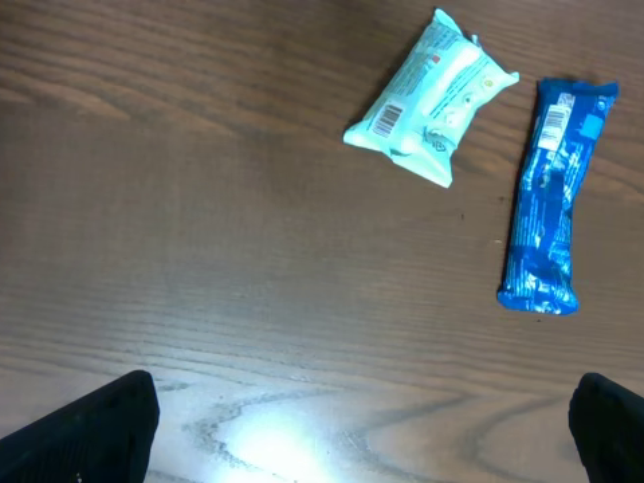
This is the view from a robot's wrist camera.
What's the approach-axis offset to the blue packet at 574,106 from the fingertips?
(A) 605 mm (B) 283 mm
B
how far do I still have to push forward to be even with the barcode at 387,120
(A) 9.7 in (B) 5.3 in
A
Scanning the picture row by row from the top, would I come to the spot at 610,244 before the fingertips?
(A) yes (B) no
A
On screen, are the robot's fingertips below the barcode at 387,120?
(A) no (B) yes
B
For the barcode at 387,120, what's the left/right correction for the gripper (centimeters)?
1.8 cm right
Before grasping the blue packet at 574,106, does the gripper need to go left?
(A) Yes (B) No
B
